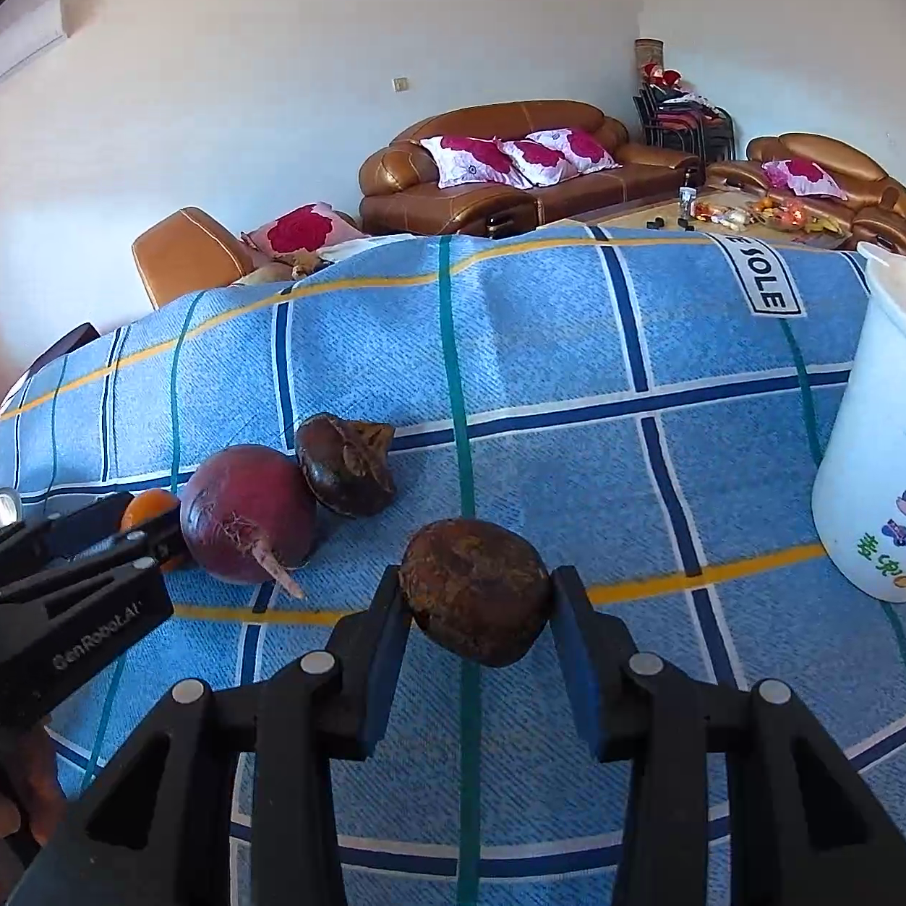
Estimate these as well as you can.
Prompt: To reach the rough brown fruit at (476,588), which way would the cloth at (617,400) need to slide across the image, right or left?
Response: Left

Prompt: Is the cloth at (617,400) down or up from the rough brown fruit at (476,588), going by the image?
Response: Up

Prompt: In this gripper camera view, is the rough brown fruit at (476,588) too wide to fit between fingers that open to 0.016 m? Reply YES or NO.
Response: YES

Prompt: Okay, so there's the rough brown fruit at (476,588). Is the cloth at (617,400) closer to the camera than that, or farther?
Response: Farther

